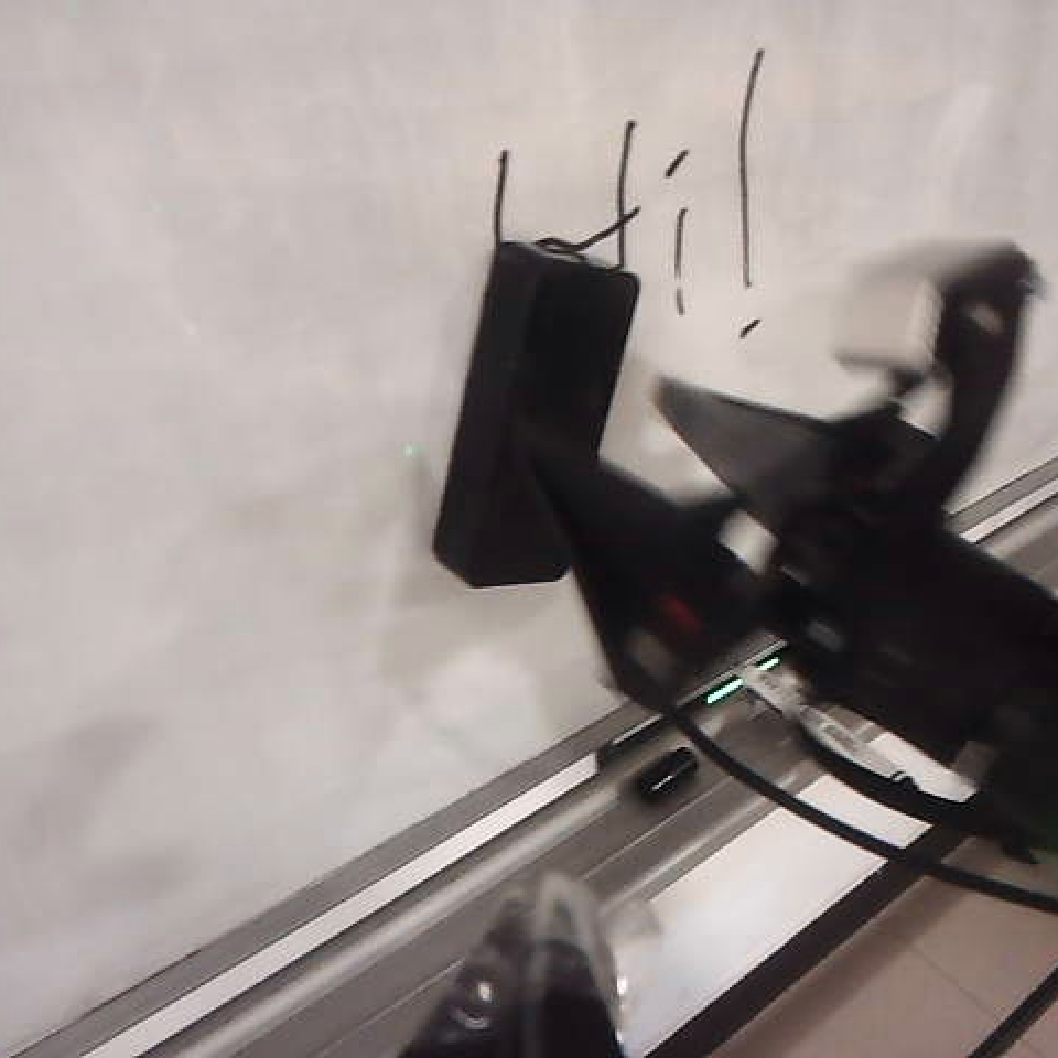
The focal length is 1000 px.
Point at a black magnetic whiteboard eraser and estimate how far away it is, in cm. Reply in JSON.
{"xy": [554, 318], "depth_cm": 34.5}
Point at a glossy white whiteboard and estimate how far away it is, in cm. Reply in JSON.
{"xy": [201, 666], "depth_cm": 34.8}
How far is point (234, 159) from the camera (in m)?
0.279
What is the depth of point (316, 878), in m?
0.431
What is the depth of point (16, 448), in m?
0.279
